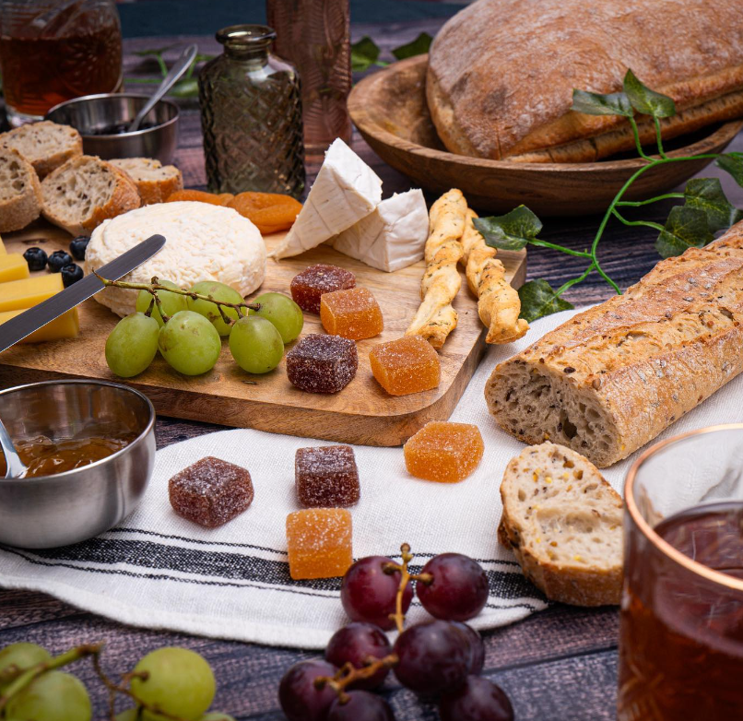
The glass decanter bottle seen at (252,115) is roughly 2 inches across.
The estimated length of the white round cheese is 3 inches.
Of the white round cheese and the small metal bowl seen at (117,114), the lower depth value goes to the white round cheese.
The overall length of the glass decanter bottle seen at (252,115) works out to 4 inches.
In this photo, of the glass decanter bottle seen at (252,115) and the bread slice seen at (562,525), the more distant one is the glass decanter bottle.
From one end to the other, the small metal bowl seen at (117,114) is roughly 3 inches.
